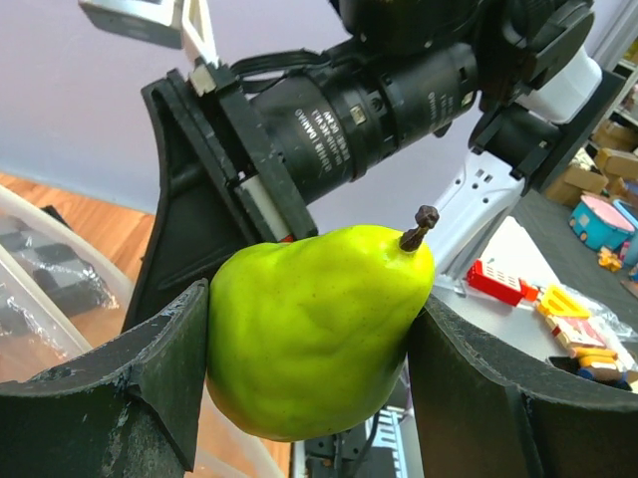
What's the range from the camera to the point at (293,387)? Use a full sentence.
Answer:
The distance from the camera to the point at (293,387) is 120 millimeters.
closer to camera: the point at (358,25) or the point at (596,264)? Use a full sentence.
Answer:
Between the point at (358,25) and the point at (596,264), the one more in the foreground is the point at (358,25).
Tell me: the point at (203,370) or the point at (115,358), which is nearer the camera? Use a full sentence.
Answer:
The point at (203,370) and the point at (115,358) differ in depth, and the closer of them is the point at (115,358).
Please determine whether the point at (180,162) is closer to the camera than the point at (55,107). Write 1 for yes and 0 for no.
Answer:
1
